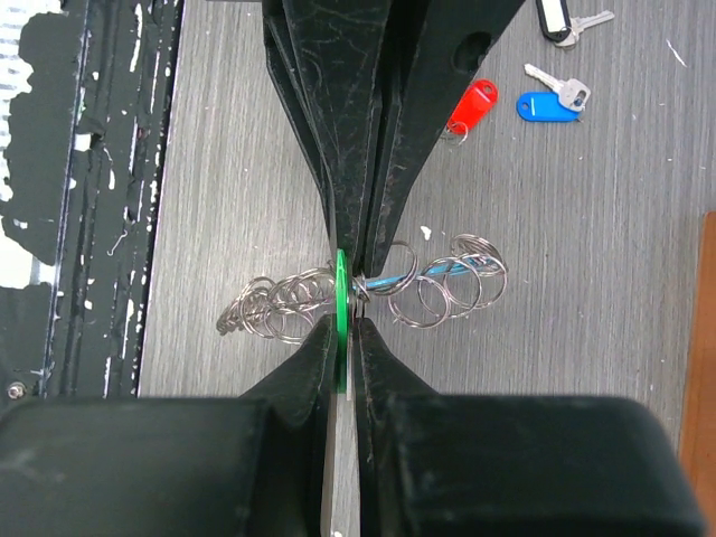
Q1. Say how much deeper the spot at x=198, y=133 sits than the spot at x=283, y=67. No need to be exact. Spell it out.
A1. Seven inches

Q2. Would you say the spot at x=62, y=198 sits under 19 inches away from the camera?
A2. Yes

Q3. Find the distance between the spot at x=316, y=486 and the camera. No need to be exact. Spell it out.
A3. Three inches

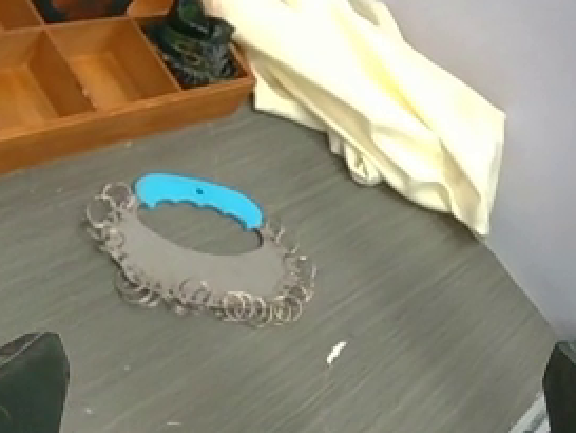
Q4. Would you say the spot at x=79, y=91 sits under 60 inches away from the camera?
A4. Yes

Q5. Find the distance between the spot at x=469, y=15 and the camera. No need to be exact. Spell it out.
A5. Thirty-five inches

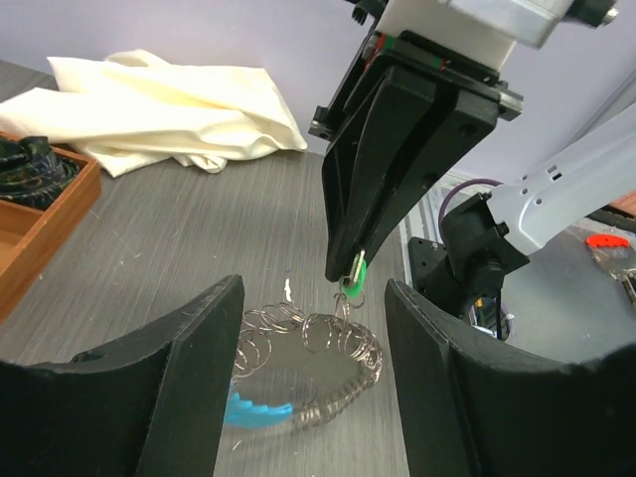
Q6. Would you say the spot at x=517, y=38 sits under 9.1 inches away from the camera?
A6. Yes

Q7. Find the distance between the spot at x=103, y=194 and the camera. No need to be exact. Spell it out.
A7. Eighteen inches

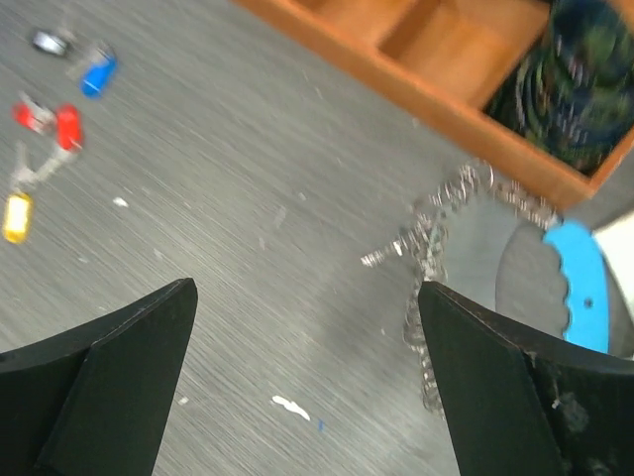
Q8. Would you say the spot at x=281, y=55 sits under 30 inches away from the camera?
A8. Yes

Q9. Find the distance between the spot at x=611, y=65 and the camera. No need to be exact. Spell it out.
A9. Nine inches

